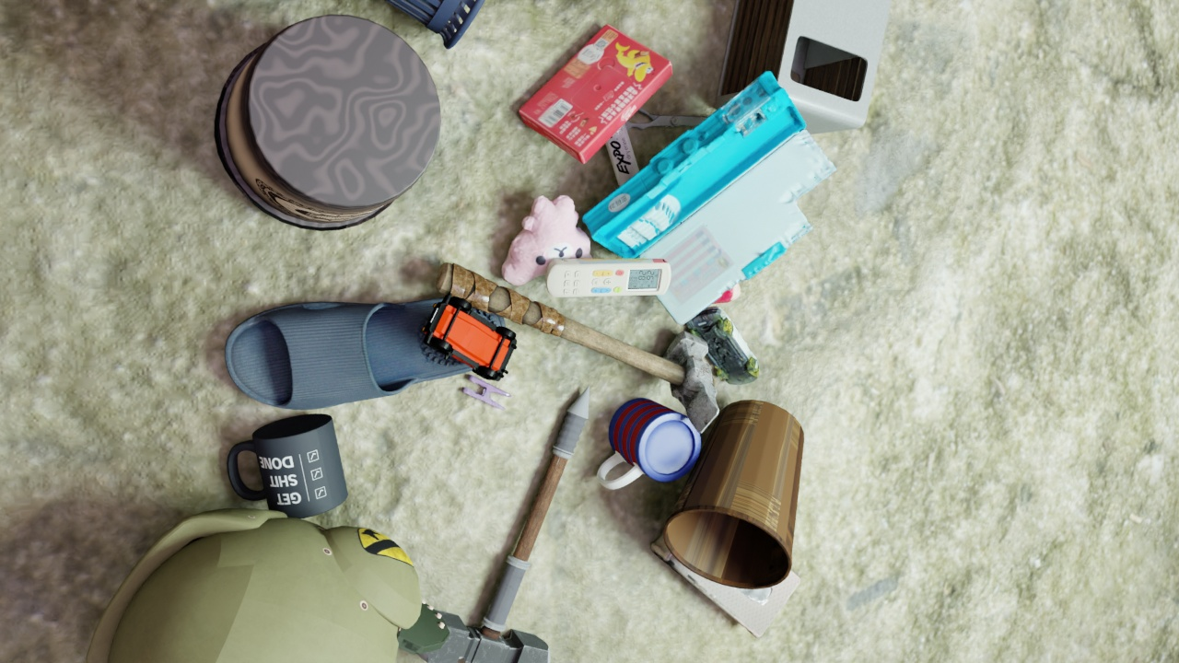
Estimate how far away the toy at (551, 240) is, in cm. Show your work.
Edge pixels: (501, 273), (589, 237)
Actual size across the line of sight ≈ 9.6 cm
Size in pixels = sqrt((589 - 501)^2 + (273 - 237)^2) = 95 px
Focal length ≈ 850 px
Depth = focal length * actual size / size in pixels = 850 * 9.6 / 95 = 85.9 cm
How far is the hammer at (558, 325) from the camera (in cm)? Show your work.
Edge pixels: (442, 265), (717, 412)
Actual size across the line of sight ≈ 31.6 cm
Size in pixels = sqrt((717 - 442)^2 + (412 - 265)^2) = 312 px
Depth = focal length * actual size / size in pixels = 850 * 31.6 / 312 = 86.1 cm
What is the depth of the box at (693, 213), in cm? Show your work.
Edge pixels: (593, 241), (787, 94)
Actual size across the line of sight ≈ 24.6 cm
Size in pixels = sqrt((787 - 593)^2 + (241 - 94)^2) = 243 px
Depth = focal length * actual size / size in pixels = 850 * 24.6 / 243 = 86.0 cm
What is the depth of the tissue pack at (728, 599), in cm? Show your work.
Edge pixels: (660, 536), (770, 625)
Actual size across the line of sight ≈ 16.6 cm
Size in pixels = sqrt((770 - 660)^2 + (625 - 536)^2) = 141 px
Depth = focal length * actual size / size in pixels = 850 * 16.6 / 141 = 100.1 cm
